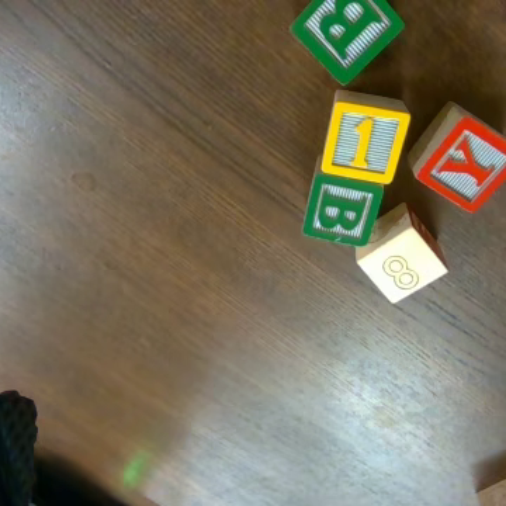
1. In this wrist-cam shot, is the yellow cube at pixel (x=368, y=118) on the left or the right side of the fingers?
I'd say right.
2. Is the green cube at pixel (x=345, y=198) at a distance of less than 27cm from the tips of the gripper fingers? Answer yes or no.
Yes
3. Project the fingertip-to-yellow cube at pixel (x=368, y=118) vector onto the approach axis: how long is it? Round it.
I'd say 11cm.
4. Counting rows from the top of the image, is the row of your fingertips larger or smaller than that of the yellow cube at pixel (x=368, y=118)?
The row number is larger for the fingertips.
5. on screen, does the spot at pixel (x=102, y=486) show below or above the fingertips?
In the shot, the spot at pixel (x=102, y=486) is below the fingertips.
